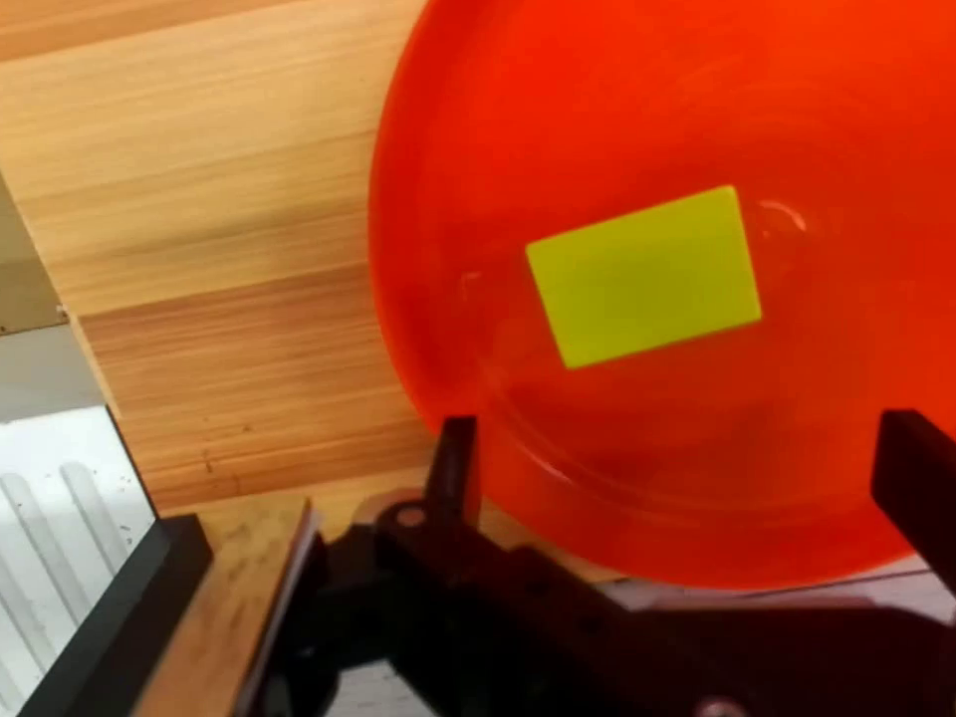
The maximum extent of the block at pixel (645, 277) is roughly 42 mm.
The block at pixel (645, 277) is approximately 28 mm in width.
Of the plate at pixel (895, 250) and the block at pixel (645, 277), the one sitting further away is the plate.
